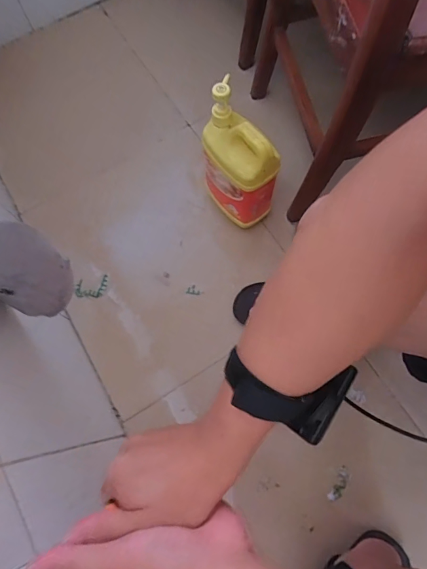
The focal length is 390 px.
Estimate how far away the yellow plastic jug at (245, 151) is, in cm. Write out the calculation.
Opposite edges: (226, 74), (244, 228)
Actual size: about 28.7 cm
Apparent size = sqrt((244 - 226)^2 + (228 - 74)^2) = 155 px
Depth = focal length * actual size / apparent size = 390 * 28.7 / 155 = 72.2 cm
